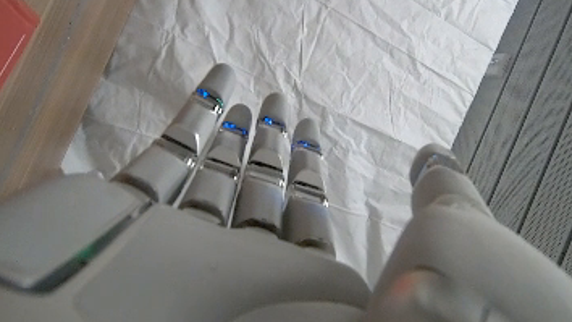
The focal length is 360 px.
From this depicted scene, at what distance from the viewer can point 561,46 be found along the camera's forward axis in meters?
1.565

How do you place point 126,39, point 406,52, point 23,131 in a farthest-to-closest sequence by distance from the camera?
point 406,52, point 126,39, point 23,131

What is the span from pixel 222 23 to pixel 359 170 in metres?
0.459

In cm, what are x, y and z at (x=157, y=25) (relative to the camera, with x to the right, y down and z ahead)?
(-25.5, -25.3, 73.0)

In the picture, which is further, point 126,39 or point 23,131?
point 126,39

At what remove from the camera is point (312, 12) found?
0.805 m

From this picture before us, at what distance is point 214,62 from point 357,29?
0.346m

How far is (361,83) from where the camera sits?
0.862 metres

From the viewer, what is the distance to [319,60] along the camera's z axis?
0.829 meters

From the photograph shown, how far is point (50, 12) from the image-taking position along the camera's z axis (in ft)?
1.338

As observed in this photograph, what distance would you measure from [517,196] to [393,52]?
1070mm

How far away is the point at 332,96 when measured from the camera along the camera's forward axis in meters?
0.851

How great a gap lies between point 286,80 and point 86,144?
1.431ft

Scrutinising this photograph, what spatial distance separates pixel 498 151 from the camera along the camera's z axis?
169.2 cm

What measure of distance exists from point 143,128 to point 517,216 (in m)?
1.506

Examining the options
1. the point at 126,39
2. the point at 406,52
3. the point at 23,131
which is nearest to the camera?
the point at 23,131

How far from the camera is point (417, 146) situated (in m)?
0.930

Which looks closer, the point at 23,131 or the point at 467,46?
the point at 23,131

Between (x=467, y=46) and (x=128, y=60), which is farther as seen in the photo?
(x=467, y=46)

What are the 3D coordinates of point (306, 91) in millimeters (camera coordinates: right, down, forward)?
(50, -152, 835)

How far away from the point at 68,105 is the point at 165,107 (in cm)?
19.0

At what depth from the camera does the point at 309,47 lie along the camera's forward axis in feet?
2.684

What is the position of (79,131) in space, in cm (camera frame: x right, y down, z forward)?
(-41.5, -5.7, 76.3)
